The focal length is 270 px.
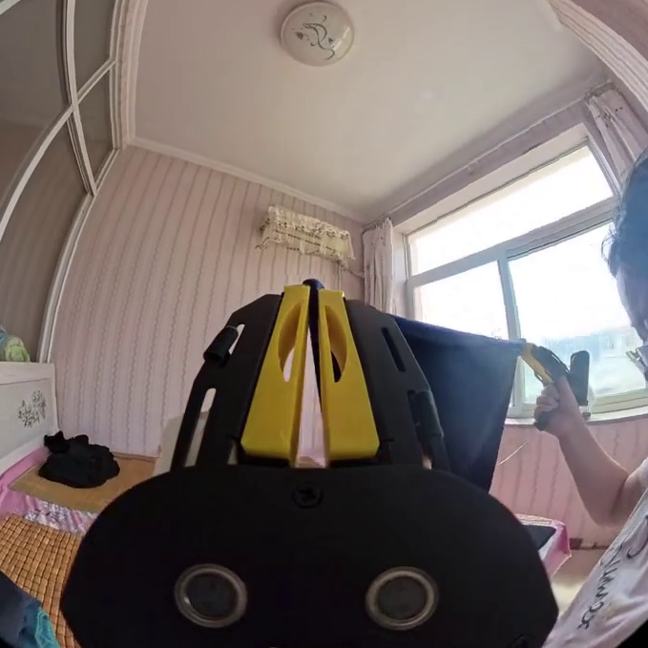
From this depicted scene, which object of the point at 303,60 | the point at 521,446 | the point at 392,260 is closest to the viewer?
the point at 303,60

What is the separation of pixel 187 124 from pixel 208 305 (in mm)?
1672

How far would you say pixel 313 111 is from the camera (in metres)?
1.787

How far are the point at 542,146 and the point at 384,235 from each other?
83.31 inches

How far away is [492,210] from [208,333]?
3.356 m

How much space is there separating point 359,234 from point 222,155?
192.3 cm

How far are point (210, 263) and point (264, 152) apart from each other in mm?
1204

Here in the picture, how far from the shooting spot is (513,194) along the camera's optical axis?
241.4 centimetres

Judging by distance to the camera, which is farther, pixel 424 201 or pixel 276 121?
pixel 424 201

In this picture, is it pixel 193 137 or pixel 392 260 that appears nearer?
pixel 193 137

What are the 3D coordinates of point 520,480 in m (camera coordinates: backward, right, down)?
(-1.583, 1.504, 1.274)

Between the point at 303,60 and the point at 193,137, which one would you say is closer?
the point at 303,60

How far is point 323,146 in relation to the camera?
2.182m

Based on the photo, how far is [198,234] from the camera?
2.210 metres

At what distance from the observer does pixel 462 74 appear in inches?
54.88

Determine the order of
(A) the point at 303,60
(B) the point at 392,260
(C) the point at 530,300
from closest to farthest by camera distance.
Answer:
(A) the point at 303,60 < (C) the point at 530,300 < (B) the point at 392,260

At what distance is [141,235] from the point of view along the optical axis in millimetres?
1914

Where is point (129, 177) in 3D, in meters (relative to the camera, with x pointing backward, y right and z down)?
(-1.826, -1.817, -1.279)

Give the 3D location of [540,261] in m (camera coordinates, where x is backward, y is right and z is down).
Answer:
(-2.112, 2.167, -0.541)

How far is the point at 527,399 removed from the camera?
197.0 centimetres

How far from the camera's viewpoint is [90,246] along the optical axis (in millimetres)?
1647

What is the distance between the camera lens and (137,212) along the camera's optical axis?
1.889 m

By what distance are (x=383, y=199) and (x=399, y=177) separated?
0.417 meters
